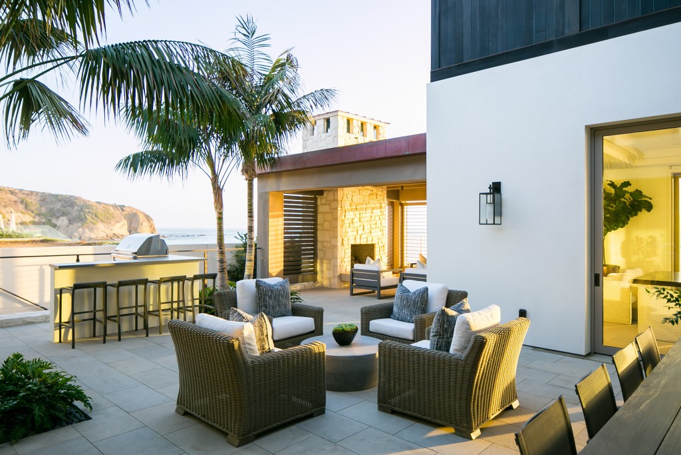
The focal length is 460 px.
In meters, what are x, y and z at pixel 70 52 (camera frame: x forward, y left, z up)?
(4.57, 2.70, 1.74)

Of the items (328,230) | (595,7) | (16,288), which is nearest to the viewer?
(595,7)

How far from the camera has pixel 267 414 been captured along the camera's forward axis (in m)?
3.27

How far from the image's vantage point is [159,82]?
10.9ft

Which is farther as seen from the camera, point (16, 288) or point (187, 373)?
point (16, 288)

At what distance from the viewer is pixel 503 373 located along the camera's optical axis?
3445 millimetres

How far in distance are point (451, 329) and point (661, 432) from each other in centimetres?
208

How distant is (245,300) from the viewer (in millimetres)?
5531

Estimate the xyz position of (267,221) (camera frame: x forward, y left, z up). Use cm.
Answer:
(1118, 180, 15)

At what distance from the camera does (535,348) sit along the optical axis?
5.73 metres

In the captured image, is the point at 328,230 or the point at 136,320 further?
the point at 328,230

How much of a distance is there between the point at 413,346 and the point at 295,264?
8.23m

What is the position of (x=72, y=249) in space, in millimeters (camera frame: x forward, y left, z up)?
(9398, 5502, -451)

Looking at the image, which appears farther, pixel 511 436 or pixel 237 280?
pixel 237 280

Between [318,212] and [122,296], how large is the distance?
6.36 m

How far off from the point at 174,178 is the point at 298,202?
14.9 feet

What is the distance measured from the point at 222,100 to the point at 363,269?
7082 mm

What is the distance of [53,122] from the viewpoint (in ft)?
14.1

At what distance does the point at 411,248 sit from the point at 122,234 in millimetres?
30696

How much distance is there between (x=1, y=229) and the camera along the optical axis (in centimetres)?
2330

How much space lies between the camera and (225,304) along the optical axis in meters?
5.54

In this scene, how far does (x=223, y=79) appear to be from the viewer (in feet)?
24.4

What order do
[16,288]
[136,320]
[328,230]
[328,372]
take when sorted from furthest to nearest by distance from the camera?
[328,230], [16,288], [136,320], [328,372]
